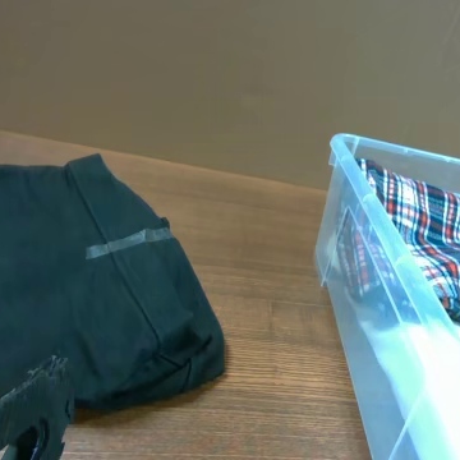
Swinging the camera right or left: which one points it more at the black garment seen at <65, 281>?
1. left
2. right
1.

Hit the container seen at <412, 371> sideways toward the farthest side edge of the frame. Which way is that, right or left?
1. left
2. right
1.

